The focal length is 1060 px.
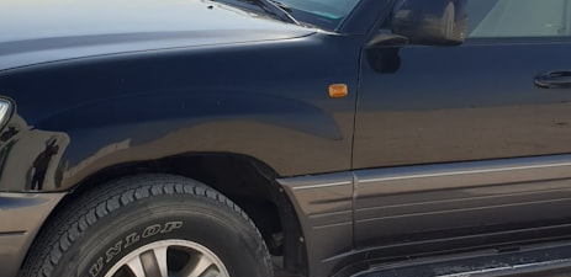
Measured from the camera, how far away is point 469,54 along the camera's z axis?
423cm

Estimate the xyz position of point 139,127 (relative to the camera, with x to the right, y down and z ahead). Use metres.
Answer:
(-0.49, -0.04, 3.59)

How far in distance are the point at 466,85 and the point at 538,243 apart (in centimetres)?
91

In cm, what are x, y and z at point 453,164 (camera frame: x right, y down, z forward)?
(68, 10, 424)

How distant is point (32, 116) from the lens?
3466 mm

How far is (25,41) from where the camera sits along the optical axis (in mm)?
3788

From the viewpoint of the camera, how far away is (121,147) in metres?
3.58

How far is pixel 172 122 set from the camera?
3.64 meters

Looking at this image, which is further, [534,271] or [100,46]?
[534,271]

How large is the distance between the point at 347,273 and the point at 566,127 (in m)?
1.13

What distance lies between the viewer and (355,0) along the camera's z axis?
164 inches

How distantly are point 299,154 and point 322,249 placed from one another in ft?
1.36

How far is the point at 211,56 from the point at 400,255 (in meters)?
1.20

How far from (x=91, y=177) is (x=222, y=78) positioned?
576 millimetres

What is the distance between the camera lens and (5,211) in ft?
11.4

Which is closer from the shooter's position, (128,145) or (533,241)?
(128,145)

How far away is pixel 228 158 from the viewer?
155 inches

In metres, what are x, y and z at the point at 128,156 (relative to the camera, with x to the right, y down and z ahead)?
(-0.54, 0.06, 3.62)

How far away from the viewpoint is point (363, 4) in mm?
4102

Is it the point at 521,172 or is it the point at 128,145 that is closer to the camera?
the point at 128,145

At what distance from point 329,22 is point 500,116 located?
0.80 m
